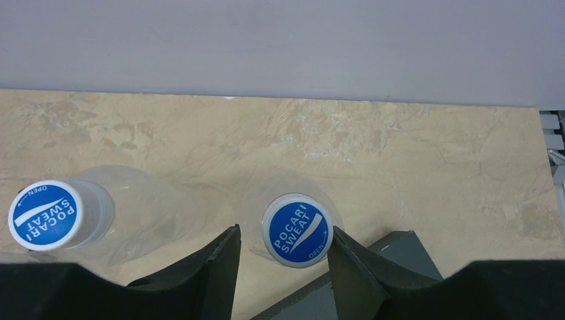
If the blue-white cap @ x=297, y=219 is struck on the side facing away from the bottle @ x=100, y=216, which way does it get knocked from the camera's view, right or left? Left.
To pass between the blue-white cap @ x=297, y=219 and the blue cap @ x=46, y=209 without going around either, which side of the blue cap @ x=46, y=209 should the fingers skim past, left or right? Right.
